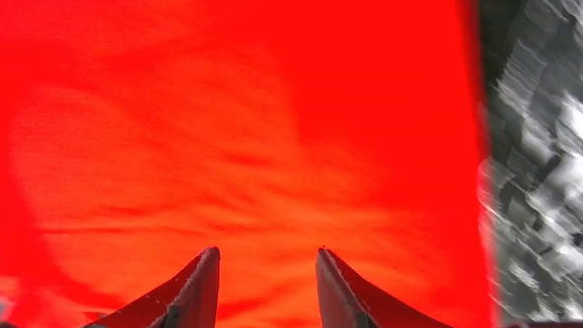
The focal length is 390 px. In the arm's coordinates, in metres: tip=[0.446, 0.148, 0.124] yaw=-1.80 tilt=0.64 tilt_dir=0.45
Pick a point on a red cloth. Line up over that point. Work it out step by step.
Red cloth: at (148, 114)
Going straight down, the gripper lands at: (346, 173)
Error right in the image ≈ -0.153 m
Error up in the image ≈ 0.028 m
Image right, in the arm's axes = (cos(yaw), sin(yaw)) = (cos(-1.80), sin(-1.80)) = (-0.227, -0.974)
Image up, in the arm's axes = (-sin(yaw), cos(yaw)) = (0.974, -0.227)
Move = error right × image right + error up × image up = -0.153 × (-0.227, -0.974) + 0.028 × (0.974, -0.227) = (0.062, 0.143) m
Goal = tip + move = (0.446, 0.148) + (0.062, 0.143) = (0.508, 0.291) m
Length of the move = √(0.062² + 0.143²) = 0.156 m
Lined up already (within 0.02 m)? 0.156 ≥ 0.02, so no
